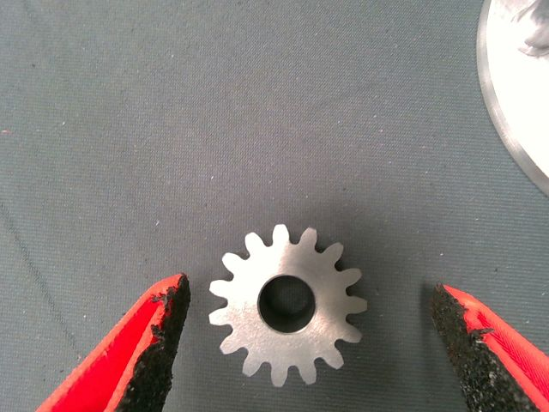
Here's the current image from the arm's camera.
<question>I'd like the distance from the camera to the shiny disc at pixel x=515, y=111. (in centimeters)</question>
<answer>11 cm</answer>
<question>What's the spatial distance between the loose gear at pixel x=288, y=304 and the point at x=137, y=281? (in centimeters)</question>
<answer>5 cm</answer>
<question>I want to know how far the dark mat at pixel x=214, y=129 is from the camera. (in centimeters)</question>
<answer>12 cm</answer>
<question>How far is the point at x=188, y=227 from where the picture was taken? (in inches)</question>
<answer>5 in</answer>
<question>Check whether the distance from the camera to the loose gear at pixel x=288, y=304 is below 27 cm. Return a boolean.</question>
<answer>true</answer>
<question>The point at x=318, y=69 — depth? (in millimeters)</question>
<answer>121 mm</answer>
